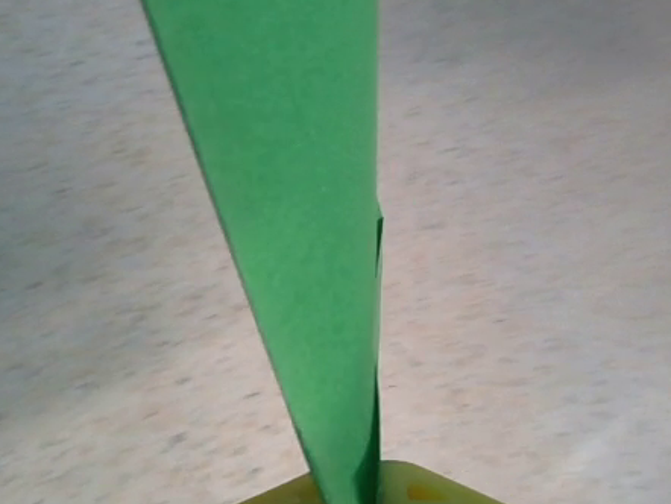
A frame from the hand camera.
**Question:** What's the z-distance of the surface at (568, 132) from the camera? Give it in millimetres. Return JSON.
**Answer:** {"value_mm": 423}

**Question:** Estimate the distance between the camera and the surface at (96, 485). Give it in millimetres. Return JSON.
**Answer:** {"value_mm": 249}

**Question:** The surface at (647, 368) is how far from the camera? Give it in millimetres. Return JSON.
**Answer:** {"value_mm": 380}

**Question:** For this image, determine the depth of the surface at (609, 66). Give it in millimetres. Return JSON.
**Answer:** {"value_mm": 465}

